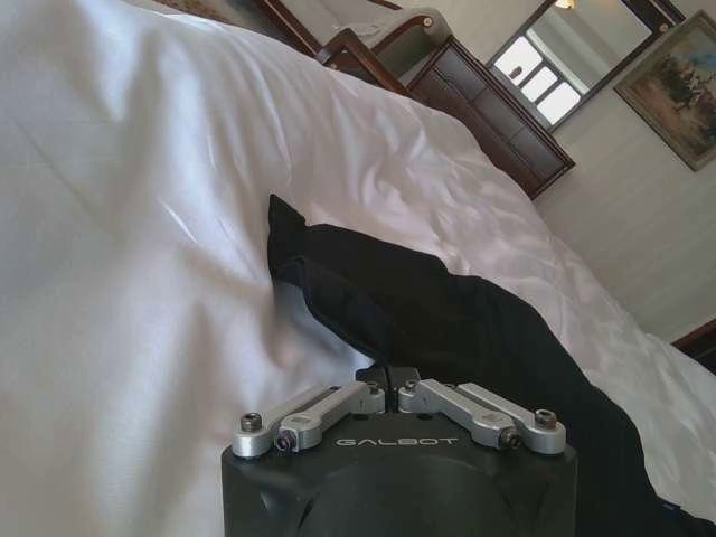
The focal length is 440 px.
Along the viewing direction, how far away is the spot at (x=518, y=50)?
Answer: 303.7 cm.
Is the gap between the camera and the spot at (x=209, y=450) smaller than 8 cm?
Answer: No.
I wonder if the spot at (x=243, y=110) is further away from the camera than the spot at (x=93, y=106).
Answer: Yes.
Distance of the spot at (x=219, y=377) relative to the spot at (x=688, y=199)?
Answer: 367.7 cm.
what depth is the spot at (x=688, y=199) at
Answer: 298.7 cm.
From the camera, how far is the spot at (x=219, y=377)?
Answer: 17.2 cm.
